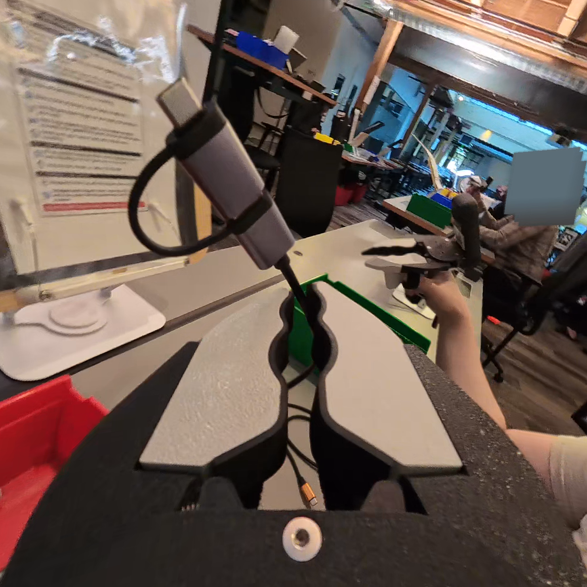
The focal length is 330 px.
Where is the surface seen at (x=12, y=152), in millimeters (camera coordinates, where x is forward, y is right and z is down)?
(312, -252, -126)

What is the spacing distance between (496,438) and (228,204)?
88 mm

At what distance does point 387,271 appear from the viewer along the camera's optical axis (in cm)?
50.7

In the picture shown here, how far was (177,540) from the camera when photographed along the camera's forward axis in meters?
0.05

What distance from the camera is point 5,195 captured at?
0.31 m

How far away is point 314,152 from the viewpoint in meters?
1.68

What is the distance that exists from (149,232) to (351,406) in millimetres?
440

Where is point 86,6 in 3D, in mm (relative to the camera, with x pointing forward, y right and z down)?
(334, -196, -272)

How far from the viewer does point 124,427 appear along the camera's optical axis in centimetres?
7.0

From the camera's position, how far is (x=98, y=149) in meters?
0.38

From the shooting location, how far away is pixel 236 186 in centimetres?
9.4

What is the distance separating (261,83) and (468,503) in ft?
9.39

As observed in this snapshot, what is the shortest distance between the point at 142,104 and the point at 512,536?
0.49 meters

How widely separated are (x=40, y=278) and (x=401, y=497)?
0.40m

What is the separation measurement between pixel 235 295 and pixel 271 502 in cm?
43.9

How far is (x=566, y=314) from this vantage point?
4036mm

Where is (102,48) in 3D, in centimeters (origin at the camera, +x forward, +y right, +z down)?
(35.5, -19.3, -24.9)

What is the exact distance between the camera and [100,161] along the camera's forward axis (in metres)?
0.38
